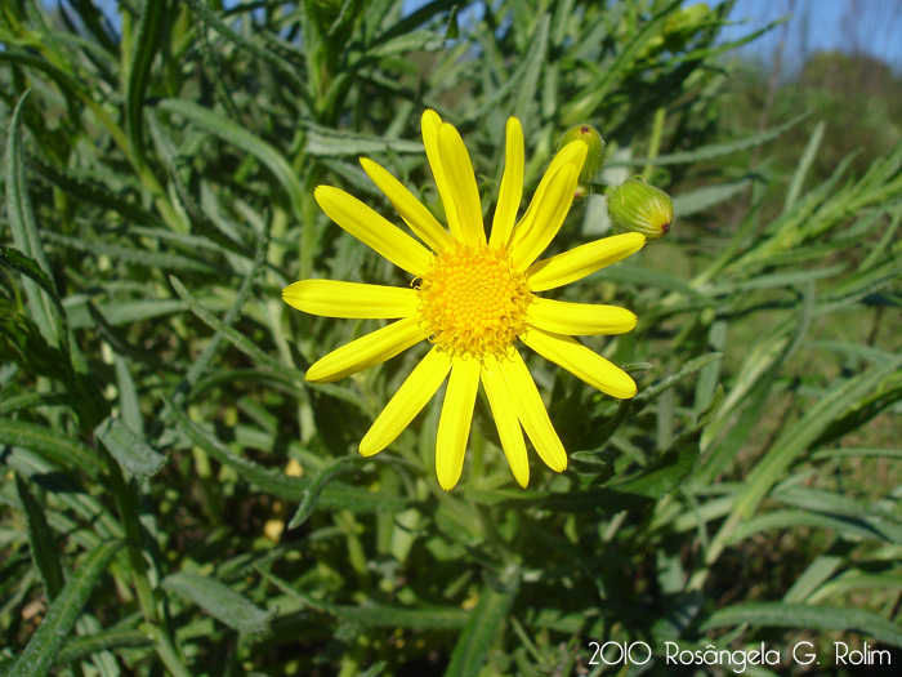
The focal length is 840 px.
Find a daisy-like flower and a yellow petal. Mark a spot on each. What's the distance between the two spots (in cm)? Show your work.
Daisy-like flower: pixel (470, 299), depth ≈ 7.1 cm
Yellow petal: pixel (351, 299), depth ≈ 6.8 cm
Gap across the image ≈ 1.0 cm
Depth gap = 7.1 − 6.8 = 0.3 cm
Distance = √(gap across the image² + depth gap²) = √(1.0² + 0.3²) = 1.0 cm
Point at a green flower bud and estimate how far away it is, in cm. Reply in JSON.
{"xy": [641, 209], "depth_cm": 6.6}
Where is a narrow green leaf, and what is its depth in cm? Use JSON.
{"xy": [286, 482], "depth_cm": 7.4}
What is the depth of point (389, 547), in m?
0.091
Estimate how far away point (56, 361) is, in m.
0.072
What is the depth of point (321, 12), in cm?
7.6
